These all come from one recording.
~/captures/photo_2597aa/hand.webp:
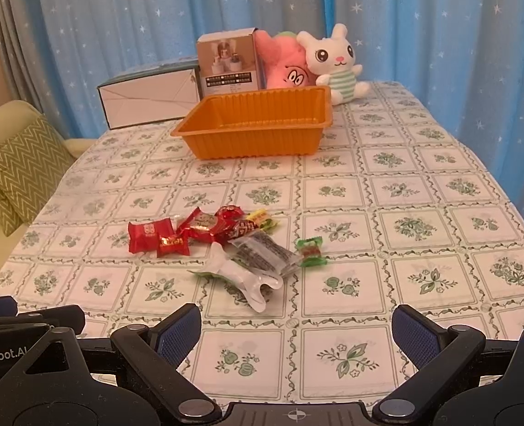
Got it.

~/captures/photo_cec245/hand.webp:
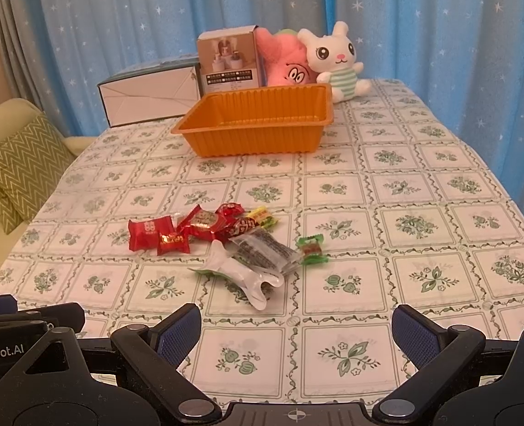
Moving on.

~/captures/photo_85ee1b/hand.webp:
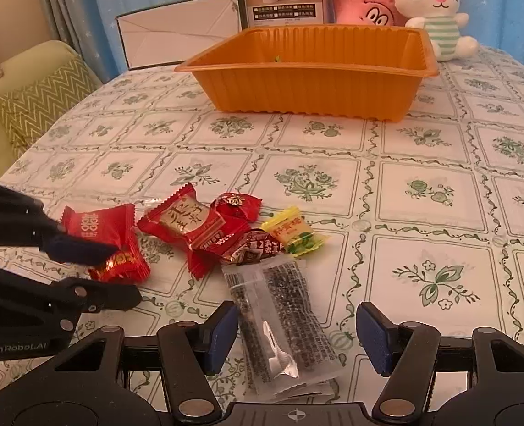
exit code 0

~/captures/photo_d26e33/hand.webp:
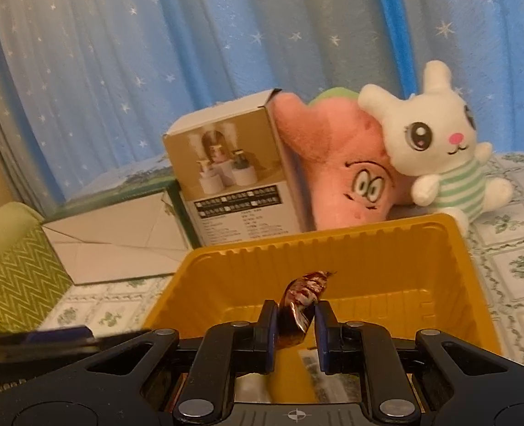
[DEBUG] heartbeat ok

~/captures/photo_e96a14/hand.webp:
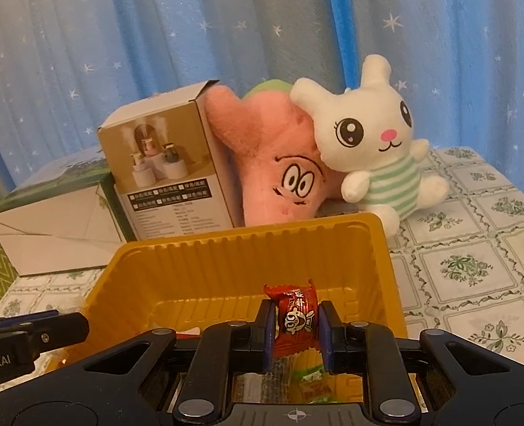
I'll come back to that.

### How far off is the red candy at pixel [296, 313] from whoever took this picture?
135 mm, roughly.

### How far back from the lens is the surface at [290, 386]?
Estimated at 227 mm.

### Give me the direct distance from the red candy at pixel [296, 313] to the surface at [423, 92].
Just about 481 mm.

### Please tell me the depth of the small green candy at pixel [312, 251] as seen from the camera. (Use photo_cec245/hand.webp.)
It's about 379 mm away.

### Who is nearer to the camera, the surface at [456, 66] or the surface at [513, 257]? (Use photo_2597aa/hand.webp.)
The surface at [513, 257] is in front.

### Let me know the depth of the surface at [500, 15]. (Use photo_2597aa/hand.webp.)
Around 654 mm.

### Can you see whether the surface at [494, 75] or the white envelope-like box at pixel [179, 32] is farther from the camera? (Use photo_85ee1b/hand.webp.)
Looks like the white envelope-like box at pixel [179, 32].

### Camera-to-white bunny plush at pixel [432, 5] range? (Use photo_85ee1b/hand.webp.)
It's roughly 410 mm from the lens.

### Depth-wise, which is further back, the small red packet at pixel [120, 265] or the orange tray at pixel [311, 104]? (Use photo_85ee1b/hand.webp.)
The orange tray is further away.

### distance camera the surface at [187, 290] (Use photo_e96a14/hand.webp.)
I'd say 353 mm.

